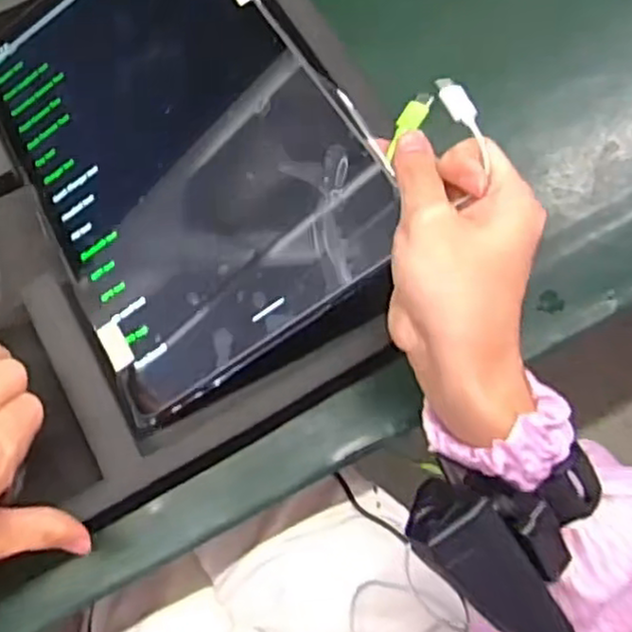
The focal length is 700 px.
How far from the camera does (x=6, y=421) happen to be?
0.286 metres

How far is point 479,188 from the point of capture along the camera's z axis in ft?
1.055

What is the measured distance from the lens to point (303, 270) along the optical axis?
0.340 metres

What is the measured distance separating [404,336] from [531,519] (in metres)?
0.083

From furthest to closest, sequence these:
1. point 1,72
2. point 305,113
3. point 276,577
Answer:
point 276,577, point 1,72, point 305,113

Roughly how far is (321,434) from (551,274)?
6.33 inches

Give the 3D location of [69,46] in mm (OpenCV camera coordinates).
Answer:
(-146, -158, 379)

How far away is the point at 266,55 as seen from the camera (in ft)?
1.152

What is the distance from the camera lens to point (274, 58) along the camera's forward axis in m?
0.349

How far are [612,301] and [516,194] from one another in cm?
15.1

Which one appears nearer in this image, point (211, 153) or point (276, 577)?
point (211, 153)

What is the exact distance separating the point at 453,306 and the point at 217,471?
0.530 ft

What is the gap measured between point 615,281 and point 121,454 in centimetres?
29.5

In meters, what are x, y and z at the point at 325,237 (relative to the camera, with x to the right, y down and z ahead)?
(0.003, -0.039, 0.338)

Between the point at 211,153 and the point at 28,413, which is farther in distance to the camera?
the point at 211,153

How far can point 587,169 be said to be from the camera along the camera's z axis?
0.452 metres

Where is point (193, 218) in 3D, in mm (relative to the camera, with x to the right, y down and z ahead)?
(-63, -50, 353)

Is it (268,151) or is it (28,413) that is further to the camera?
(268,151)

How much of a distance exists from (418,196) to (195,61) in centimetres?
14.3

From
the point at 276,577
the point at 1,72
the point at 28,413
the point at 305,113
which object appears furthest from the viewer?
the point at 276,577

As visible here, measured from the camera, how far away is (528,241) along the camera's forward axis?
315 mm

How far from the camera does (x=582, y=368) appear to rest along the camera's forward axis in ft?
3.745

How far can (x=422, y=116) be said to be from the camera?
0.349 metres
